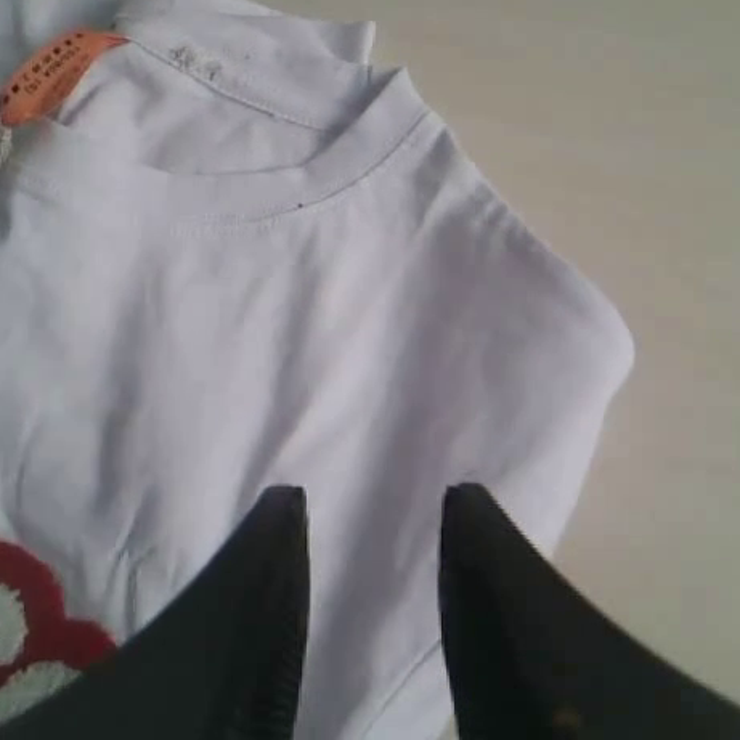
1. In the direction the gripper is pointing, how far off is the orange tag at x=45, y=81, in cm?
Looks like 20.8 cm.
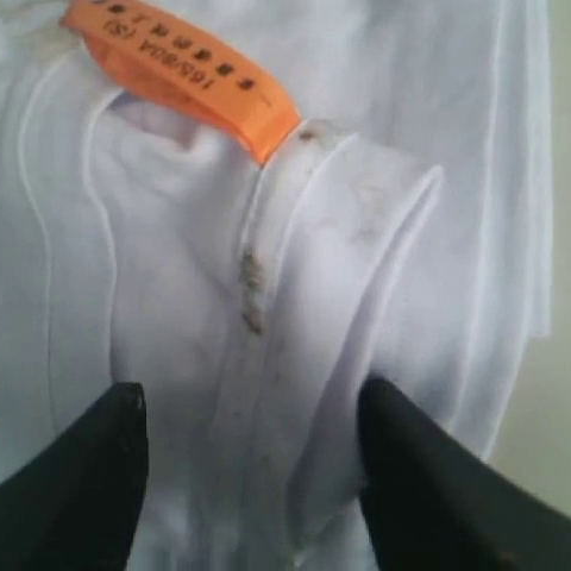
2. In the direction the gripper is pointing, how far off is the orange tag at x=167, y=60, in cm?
Looks like 3.0 cm.
